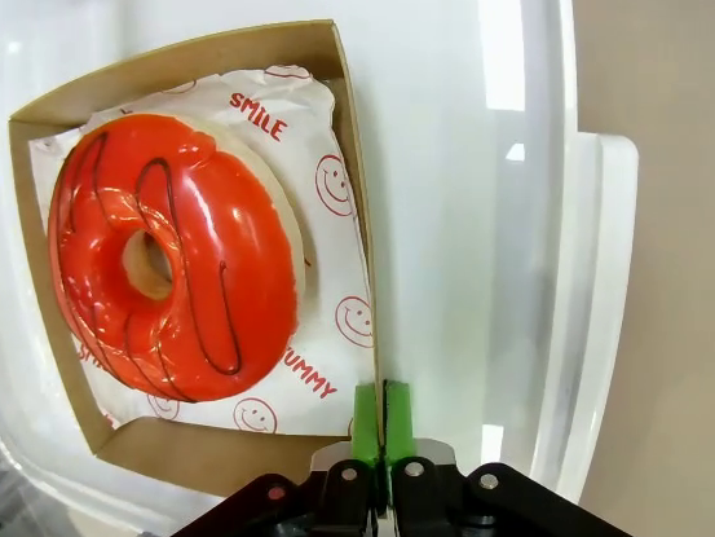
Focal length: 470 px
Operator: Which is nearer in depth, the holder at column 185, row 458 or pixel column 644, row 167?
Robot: Pixel column 644, row 167 is nearer the lens.
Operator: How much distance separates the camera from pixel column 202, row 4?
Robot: 135 millimetres from the camera.
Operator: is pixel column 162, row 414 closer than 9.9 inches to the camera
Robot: Yes
